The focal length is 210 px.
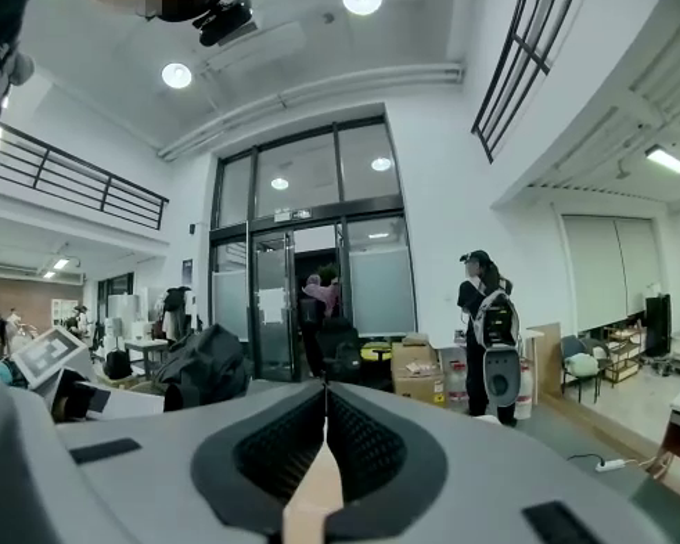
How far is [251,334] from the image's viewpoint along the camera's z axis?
3156 millimetres

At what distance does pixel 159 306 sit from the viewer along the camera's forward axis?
3006mm

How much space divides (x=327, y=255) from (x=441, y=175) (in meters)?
1.956

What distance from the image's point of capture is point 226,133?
141.05 inches

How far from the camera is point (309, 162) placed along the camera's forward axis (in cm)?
340.5

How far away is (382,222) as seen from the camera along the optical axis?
297.6 cm

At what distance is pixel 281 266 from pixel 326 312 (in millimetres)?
1011

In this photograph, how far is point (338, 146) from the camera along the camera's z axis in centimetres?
329.2

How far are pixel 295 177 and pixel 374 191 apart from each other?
4.604 ft

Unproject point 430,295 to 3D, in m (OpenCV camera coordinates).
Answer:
(1.086, 0.276, 2.404)

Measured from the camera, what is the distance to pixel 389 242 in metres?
2.913

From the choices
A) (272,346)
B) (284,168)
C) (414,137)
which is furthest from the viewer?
(284,168)

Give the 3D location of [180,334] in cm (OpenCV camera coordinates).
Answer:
(-260.7, 99.7, 280.8)

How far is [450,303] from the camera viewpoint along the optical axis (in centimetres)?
231.9

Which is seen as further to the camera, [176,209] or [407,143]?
[176,209]

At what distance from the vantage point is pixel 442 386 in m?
1.603

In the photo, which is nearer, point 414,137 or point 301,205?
point 414,137

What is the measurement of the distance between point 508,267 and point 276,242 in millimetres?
3320

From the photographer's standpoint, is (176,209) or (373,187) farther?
(176,209)

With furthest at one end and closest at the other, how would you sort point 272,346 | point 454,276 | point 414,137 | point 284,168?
point 284,168 > point 272,346 > point 414,137 > point 454,276

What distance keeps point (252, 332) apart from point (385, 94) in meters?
4.524

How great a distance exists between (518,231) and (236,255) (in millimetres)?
4345

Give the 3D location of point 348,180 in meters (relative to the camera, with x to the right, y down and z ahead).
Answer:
(0.137, -1.452, 3.186)
